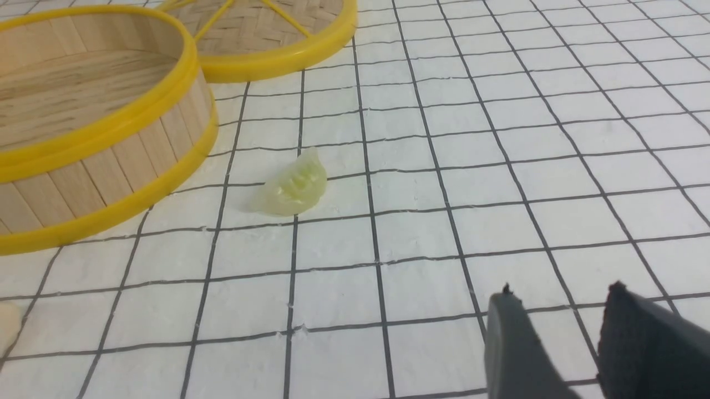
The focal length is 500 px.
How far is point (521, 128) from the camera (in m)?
0.370
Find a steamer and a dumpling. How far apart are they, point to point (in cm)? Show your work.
Steamer: at (100, 138), depth: about 29.2 cm
Dumpling: at (292, 185), depth: about 31.8 cm
Difference across the image: about 11.0 cm
Depth difference = 31.8 - 29.2 = 2.6 cm
Distance = sqrt(difference across the image^2 + depth difference^2) = sqrt(11.0^2 + 2.6^2) = 11.3 cm
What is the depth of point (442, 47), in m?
0.470
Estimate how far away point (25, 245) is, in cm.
30.8
